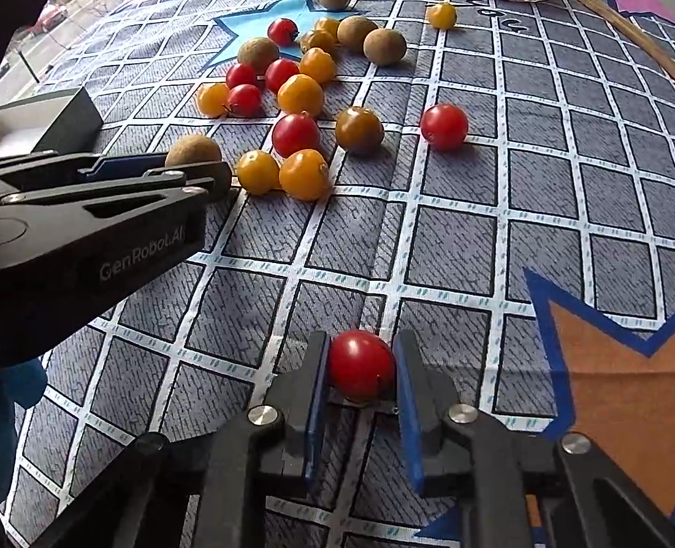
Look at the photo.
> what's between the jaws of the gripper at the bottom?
a small round red tomato
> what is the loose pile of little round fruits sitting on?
a dark checked cloth
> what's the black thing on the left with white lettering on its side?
it's part of another gripper, labelled genrobot.ai.
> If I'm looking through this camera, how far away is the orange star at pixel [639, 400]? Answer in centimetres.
10.3 cm
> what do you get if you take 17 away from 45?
45 minus 17 is 28.
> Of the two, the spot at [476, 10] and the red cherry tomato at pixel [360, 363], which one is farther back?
the spot at [476, 10]
